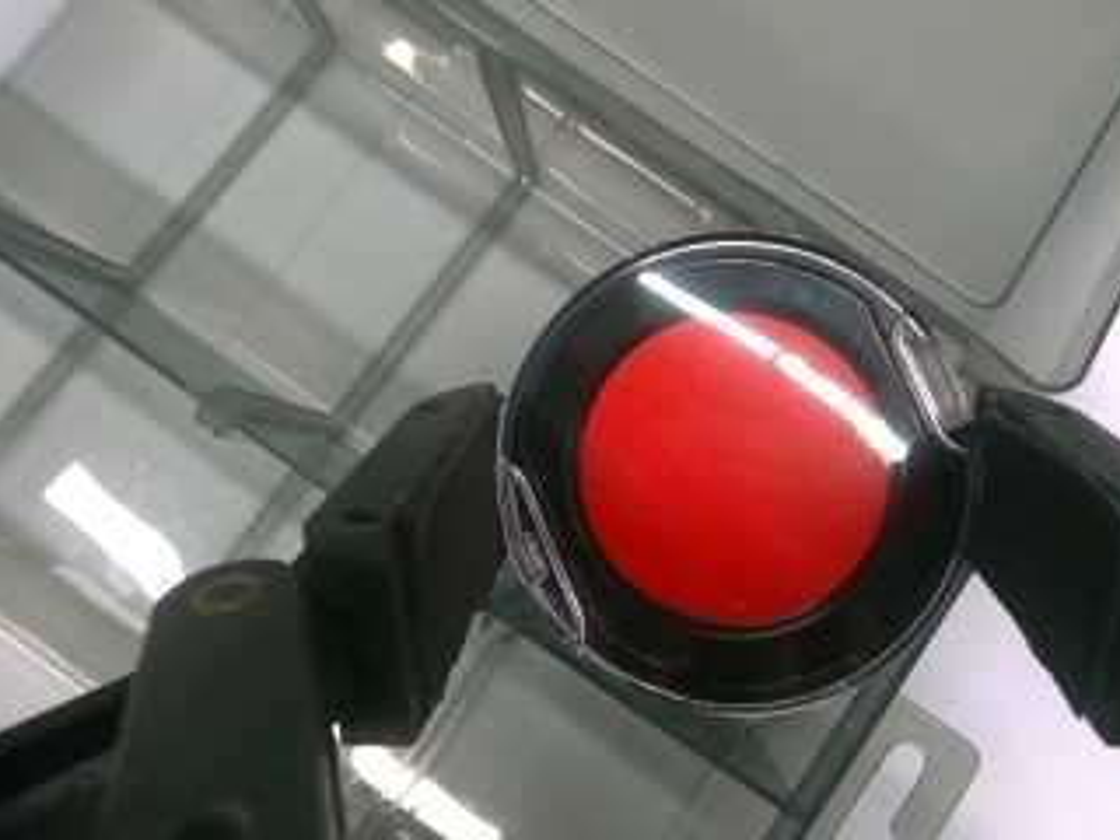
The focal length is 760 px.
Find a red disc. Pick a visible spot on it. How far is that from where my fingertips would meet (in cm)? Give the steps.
Where the fingertips would meet: pixel (733, 478), depth ≈ 11.2 cm
Red disc: pixel (740, 446), depth ≈ 8.6 cm
Ahead = object depth − fingertip depth = 8.6 − 11.2 = -2.6 cm
Right of the fingertips ≈ -0.1 cm
Down from the fingertips ≈ -0.6 cm
Straight-line distance = √(ahead² + right² + down²) = √((-2.6)² + (-0.1)² + (-0.6)²) = 2.7 cm
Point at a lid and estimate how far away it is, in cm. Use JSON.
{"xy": [971, 131], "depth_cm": 15.5}
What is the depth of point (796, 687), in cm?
8.6
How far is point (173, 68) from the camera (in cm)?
14.6
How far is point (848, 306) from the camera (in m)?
0.087
